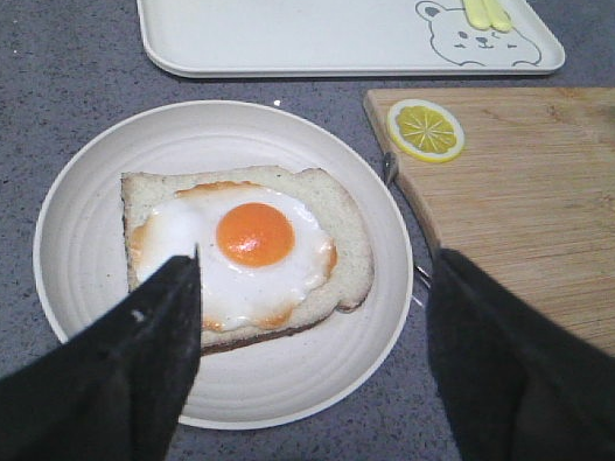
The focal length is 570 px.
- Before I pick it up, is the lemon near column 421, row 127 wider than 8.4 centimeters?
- no
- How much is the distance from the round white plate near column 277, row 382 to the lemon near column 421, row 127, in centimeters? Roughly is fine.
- 21 centimeters
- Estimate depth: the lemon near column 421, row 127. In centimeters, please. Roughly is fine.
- 41 centimeters
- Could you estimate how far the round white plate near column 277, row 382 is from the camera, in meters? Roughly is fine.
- 0.28 meters
